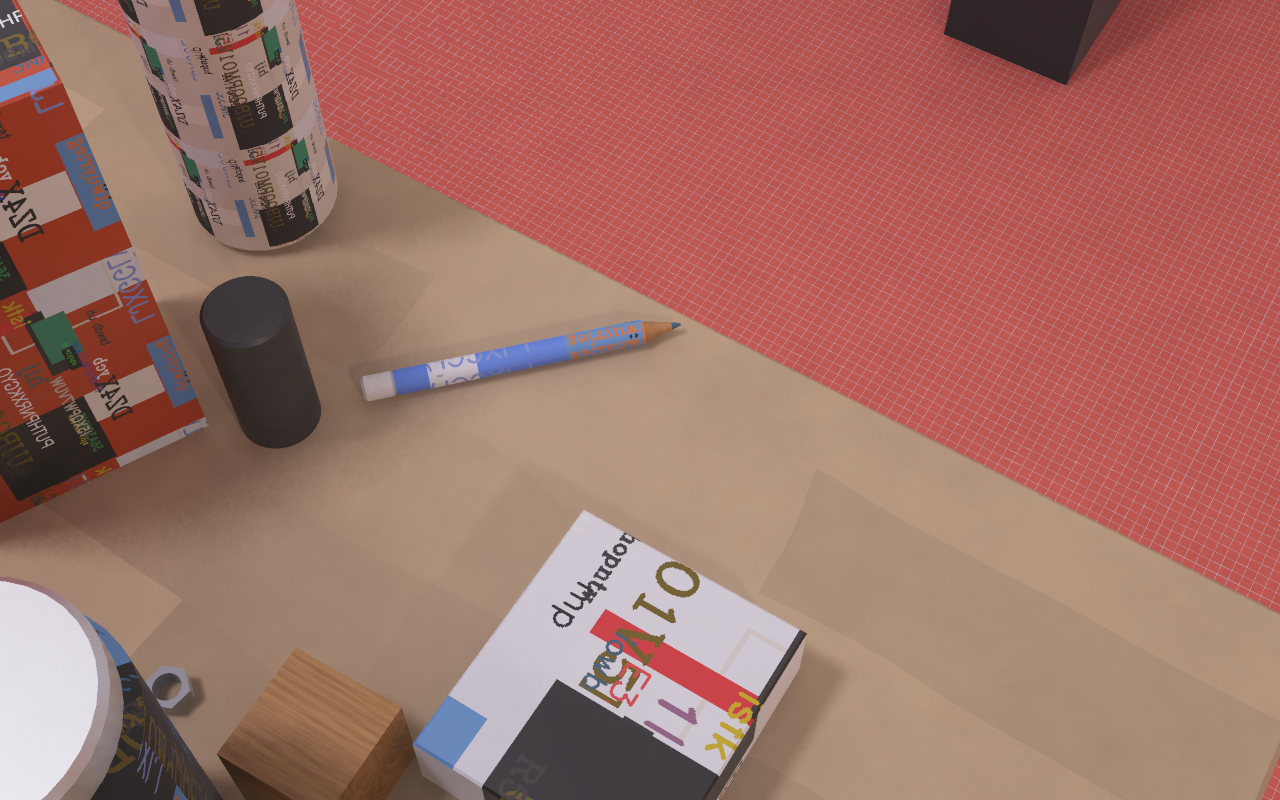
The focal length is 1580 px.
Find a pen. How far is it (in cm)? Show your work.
Location: (511, 358)
Edge pixels: (362, 389), (680, 324)
Size in the image = sqrt((680 - 362)**2 + (389 - 324)**2) = 325 px
Physical size ~ 11.2 cm
Distance from the camera = focal length * physical size / size in the image = 1580 * 11.2 / 325 = 54.4 cm
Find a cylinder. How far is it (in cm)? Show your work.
Location: (261, 360)
Edge pixels: (220, 375), (303, 349)
Size in the image = sqrt((303 - 220)**2 + (375 - 349)**2) = 87 px
Physical size ~ 2.7 cm
Distance from the camera = focal length * physical size / size in the image = 1580 * 2.7 / 87 = 49.0 cm
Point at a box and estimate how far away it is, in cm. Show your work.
Location: (612, 682)
Edge pixels: (494, 632), (732, 776)
Size in the image = sqrt((732 - 494)**2 + (776 - 632)**2) = 278 px
Physical size ~ 8.1 cm
Distance from the camera = focal length * physical size / size in the image = 1580 * 8.1 / 278 = 46.0 cm
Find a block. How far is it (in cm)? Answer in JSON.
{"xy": [318, 738], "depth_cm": 43.9}
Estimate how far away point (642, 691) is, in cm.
45.6
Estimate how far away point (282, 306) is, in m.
0.488
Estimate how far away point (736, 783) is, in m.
0.470
